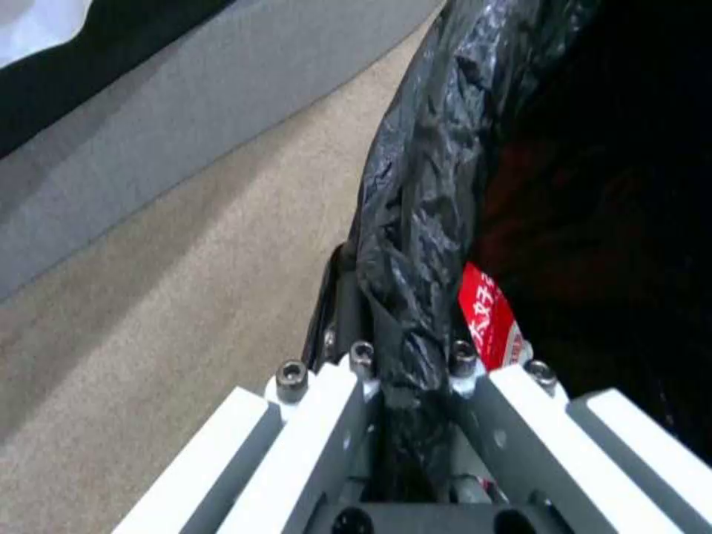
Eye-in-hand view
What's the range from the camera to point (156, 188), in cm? 52.1
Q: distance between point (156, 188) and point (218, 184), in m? 0.086
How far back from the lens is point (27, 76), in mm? 271
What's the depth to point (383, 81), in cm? 72.8
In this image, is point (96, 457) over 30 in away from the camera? No.
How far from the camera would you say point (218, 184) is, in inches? 22.3
